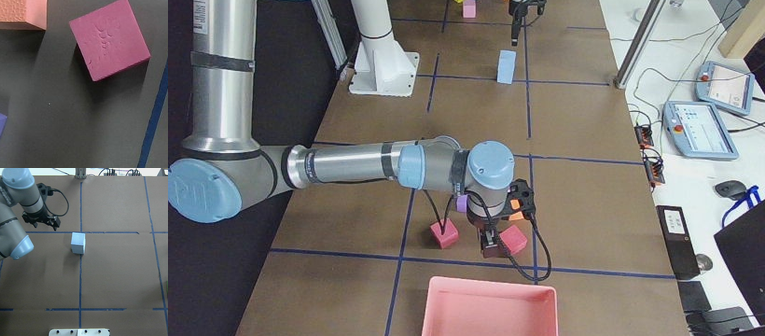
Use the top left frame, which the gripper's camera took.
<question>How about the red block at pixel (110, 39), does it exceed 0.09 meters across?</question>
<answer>no</answer>
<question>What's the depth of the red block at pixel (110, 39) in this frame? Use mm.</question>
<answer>Somewhere near 309 millimeters.</answer>
